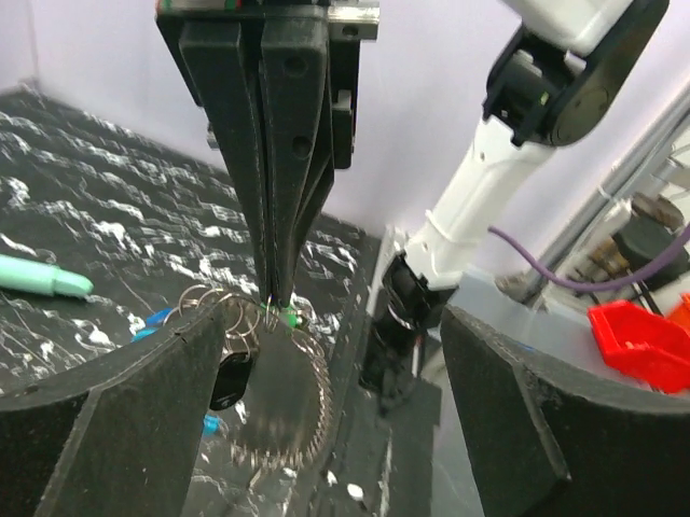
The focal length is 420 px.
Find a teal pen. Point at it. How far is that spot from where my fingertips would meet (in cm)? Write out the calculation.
Where the fingertips would meet: pixel (331, 313), depth ≈ 14.9 cm
Teal pen: pixel (19, 275), depth ≈ 45.5 cm
Forward = object depth − fingertip depth = 45.5 − 14.9 = 30.6 cm
Right of the fingertips ≈ -34.4 cm
Down from the fingertips ≈ -0.4 cm
Distance = √(forward² + right² + down²) = √(30.6² + (-34.4)² + (-0.4)²) = 46.0 cm
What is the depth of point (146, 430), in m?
0.090
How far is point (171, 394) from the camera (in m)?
0.104
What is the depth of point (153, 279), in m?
0.549
